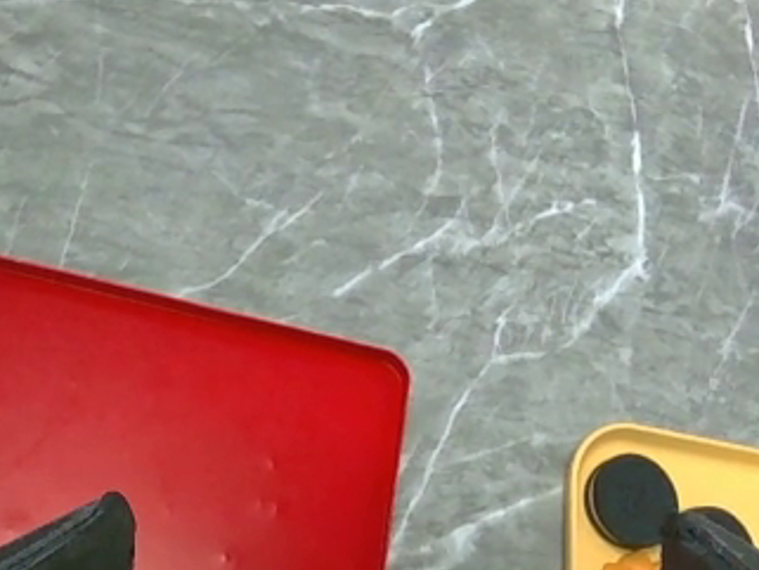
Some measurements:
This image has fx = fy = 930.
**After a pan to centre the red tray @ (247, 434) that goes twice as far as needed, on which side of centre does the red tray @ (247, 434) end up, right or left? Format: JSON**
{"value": "right"}

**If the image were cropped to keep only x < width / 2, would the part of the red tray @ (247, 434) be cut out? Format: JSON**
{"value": "no"}

